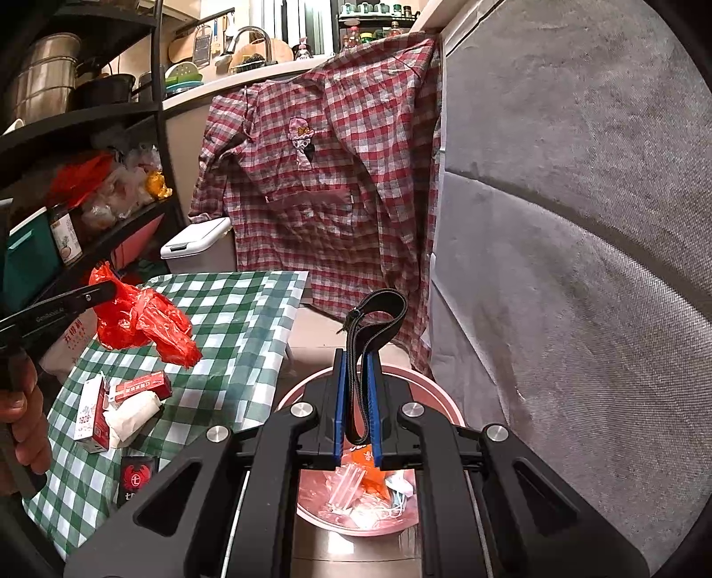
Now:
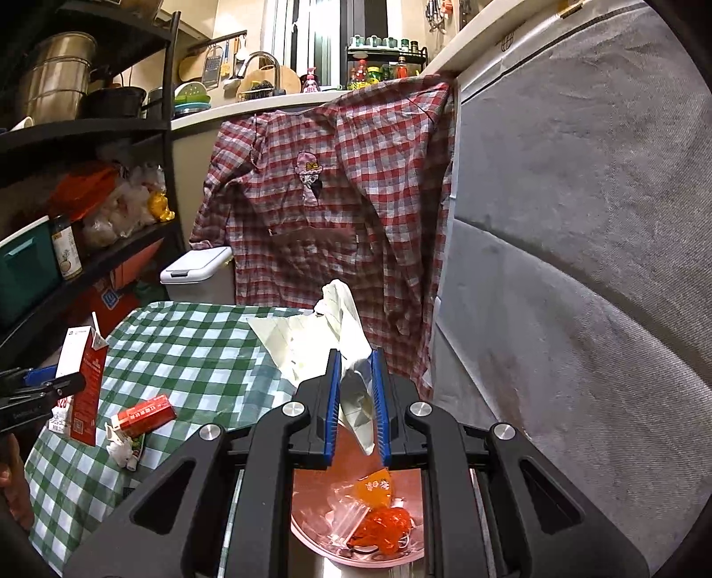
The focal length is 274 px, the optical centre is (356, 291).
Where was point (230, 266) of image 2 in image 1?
[229, 236]
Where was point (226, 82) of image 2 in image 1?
[217, 59]
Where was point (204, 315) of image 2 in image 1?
[201, 283]
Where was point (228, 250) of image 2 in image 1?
[227, 220]
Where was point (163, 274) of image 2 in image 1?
[163, 250]
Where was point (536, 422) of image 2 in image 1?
[529, 381]
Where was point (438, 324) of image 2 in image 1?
[434, 281]
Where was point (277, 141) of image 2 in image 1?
[268, 110]
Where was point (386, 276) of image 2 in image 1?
[381, 235]
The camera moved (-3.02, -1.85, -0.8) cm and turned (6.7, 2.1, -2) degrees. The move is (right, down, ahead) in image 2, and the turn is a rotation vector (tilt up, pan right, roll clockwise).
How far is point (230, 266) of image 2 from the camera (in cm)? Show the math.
Same point in image 1: (229, 236)
Lens distortion: too large to triangulate
Depth by eye ≈ 84.9 cm
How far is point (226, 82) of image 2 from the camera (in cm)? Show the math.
Same point in image 1: (217, 59)
Lens distortion: too large to triangulate
Depth by eye ≈ 101.6 cm
